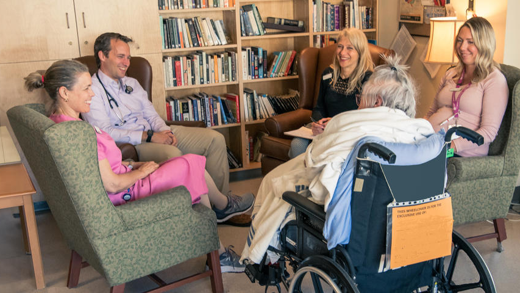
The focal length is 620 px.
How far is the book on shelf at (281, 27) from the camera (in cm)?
489.1
